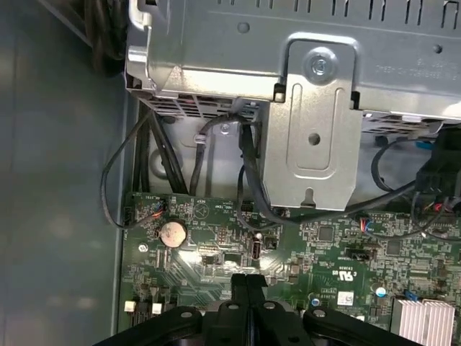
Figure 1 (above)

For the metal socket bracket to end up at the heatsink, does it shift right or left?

right

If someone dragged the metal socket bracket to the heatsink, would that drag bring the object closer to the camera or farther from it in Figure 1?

farther

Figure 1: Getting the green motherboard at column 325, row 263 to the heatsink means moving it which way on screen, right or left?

right

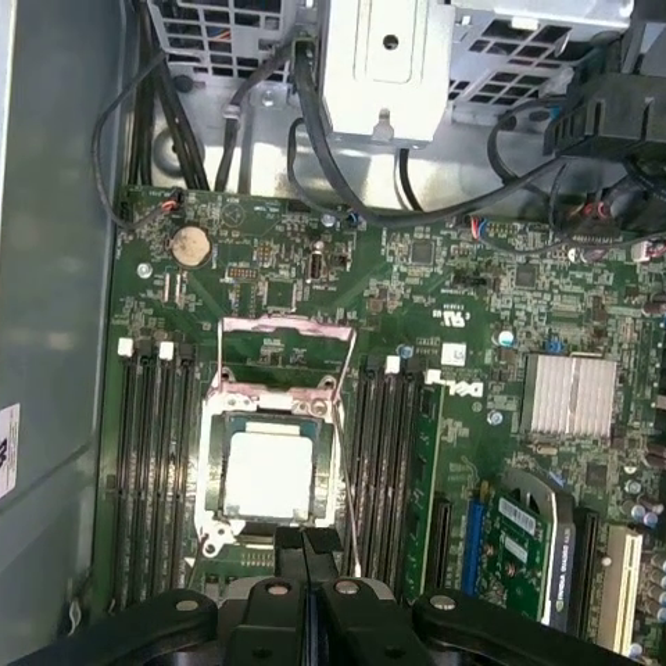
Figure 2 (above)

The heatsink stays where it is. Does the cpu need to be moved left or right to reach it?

right

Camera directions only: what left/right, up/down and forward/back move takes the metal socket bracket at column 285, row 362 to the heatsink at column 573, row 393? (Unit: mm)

156 to the right, then 16 down, then 4 back

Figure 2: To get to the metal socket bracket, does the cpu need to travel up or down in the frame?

up

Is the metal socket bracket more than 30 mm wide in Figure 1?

yes

